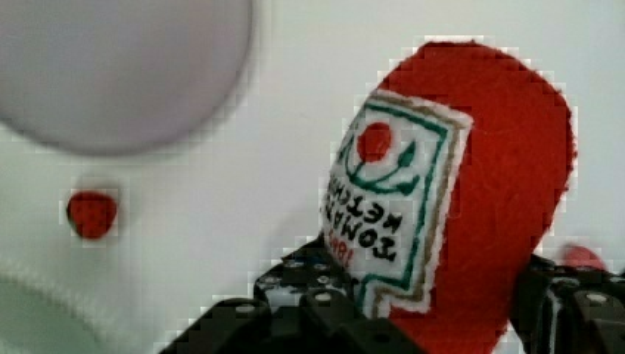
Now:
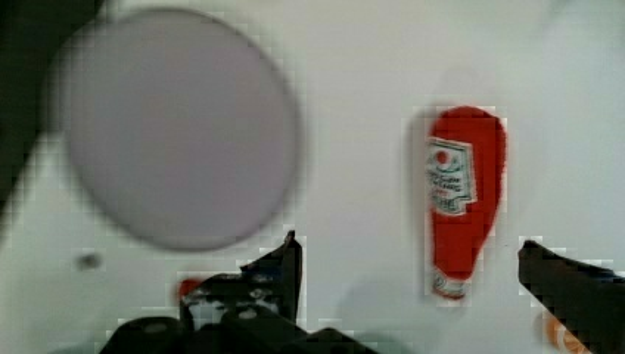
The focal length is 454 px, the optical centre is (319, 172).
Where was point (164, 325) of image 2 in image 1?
on the gripper
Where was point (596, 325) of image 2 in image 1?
on the gripper
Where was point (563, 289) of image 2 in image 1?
on the gripper
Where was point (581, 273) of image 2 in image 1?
on the gripper
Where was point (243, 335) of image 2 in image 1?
on the gripper
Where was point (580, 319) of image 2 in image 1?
on the gripper
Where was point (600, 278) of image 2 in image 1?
on the gripper
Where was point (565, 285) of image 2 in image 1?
on the gripper
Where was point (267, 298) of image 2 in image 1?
on the gripper
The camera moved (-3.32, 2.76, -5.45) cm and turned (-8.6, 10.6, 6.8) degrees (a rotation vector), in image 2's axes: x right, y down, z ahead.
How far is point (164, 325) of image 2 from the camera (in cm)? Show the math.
Match in image 1: it moves with the camera, so can't triangulate
Estimated depth ≈ 9.6 cm
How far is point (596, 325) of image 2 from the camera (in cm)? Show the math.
Match in image 1: it moves with the camera, so can't triangulate
Estimated depth ≈ 12.4 cm
